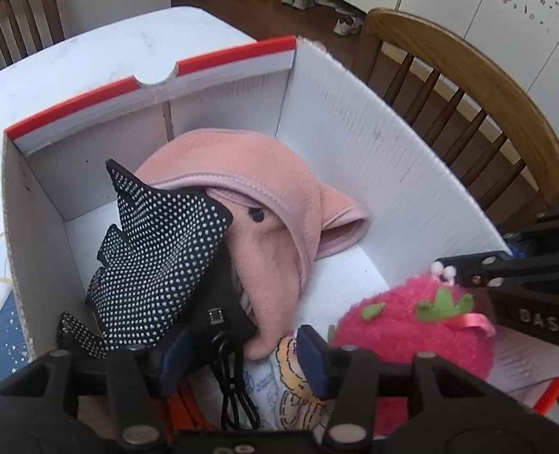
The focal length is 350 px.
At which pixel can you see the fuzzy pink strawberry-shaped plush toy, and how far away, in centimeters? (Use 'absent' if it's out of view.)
(x=409, y=331), 14.4 cm
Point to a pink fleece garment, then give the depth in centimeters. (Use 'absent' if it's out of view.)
(x=253, y=213), 18.2 cm
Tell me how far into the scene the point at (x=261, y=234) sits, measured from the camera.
18.2 cm
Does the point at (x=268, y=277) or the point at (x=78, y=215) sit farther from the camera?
The point at (x=78, y=215)
